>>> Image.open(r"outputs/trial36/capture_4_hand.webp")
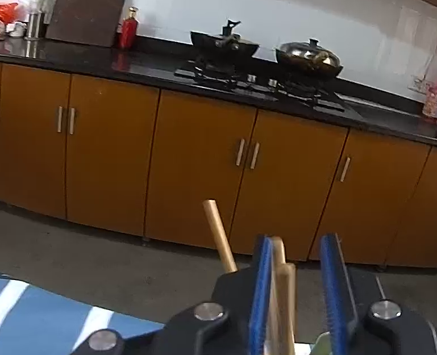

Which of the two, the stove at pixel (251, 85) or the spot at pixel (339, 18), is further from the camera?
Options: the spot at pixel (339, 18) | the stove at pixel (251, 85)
the spot at pixel (339, 18)
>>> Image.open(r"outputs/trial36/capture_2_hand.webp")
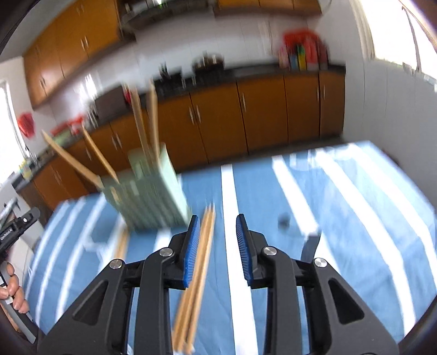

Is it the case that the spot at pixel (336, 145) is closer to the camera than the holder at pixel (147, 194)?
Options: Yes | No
No
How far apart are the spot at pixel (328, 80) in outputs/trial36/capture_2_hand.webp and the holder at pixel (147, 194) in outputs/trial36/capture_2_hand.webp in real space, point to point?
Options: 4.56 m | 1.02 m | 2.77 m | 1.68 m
1.68 m
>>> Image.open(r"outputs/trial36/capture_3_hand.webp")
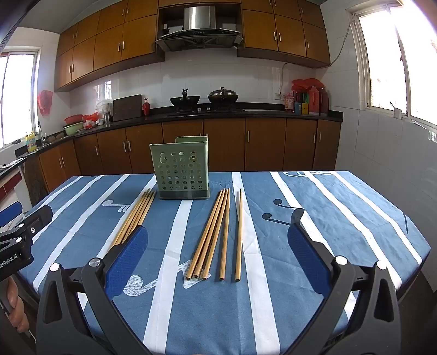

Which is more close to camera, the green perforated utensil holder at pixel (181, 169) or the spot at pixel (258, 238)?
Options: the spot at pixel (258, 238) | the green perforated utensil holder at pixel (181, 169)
the spot at pixel (258, 238)
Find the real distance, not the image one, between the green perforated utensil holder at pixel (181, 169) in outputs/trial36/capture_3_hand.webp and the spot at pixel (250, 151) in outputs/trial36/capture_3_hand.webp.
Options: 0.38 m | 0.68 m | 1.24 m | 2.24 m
1.24 m
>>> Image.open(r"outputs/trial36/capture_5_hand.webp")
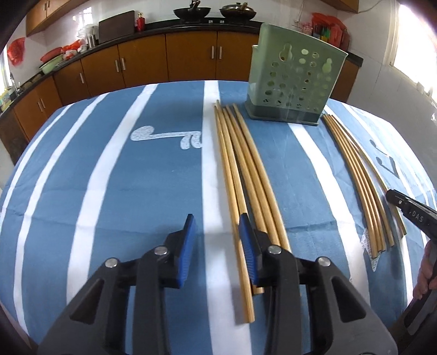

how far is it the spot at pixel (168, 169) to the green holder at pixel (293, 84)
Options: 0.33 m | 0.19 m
0.19 m
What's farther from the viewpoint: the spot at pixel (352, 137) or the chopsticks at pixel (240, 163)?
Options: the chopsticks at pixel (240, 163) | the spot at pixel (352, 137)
the spot at pixel (352, 137)
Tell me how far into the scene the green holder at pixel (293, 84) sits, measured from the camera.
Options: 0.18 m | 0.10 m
0.18 m
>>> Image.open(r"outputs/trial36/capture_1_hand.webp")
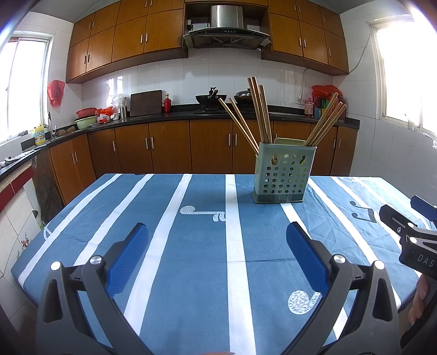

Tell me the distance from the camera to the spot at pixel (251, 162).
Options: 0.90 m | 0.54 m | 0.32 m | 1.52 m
1.52 m
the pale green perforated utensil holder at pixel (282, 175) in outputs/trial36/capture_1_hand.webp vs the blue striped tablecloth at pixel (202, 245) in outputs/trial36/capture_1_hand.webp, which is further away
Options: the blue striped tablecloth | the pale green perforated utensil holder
the pale green perforated utensil holder
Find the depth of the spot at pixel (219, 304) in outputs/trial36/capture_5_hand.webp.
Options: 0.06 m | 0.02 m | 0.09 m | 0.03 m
0.09 m
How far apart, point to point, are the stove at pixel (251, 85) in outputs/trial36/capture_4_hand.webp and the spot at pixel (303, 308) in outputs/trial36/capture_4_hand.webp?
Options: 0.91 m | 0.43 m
0.91 m
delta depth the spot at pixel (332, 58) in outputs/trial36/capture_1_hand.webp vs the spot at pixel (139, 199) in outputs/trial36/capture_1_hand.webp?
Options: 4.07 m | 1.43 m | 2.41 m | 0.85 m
0.85 m
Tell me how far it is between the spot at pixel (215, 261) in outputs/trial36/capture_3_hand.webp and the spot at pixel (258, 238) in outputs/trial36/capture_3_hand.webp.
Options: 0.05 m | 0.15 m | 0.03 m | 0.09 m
0.09 m
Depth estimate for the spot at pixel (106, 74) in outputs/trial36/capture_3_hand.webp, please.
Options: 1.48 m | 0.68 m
1.48 m
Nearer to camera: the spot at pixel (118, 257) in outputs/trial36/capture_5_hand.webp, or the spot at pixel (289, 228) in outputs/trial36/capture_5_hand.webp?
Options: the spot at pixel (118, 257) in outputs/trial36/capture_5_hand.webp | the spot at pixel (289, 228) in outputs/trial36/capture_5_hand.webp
the spot at pixel (118, 257) in outputs/trial36/capture_5_hand.webp
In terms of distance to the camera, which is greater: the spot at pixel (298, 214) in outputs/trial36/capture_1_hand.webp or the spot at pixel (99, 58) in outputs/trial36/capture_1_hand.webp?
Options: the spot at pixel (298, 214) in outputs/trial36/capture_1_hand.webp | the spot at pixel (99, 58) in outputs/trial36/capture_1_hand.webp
the spot at pixel (99, 58) in outputs/trial36/capture_1_hand.webp
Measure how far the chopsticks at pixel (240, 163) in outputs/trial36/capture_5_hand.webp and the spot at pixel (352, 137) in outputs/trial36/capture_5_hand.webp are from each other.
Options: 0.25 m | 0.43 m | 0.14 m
0.25 m
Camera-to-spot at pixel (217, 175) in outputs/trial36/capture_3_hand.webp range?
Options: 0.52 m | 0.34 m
0.52 m
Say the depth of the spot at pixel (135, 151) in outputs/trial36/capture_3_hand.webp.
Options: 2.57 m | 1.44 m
1.44 m
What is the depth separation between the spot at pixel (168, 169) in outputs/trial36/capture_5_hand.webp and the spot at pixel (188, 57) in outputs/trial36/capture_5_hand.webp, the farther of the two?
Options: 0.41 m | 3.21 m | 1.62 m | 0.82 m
0.82 m
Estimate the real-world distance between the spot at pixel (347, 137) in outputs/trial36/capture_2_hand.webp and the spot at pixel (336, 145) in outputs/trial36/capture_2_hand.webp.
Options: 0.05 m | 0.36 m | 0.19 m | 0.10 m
0.19 m
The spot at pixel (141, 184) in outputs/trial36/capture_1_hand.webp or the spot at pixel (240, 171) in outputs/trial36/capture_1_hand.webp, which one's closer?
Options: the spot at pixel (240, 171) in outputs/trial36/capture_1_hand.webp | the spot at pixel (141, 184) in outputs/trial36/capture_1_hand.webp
the spot at pixel (141, 184) in outputs/trial36/capture_1_hand.webp
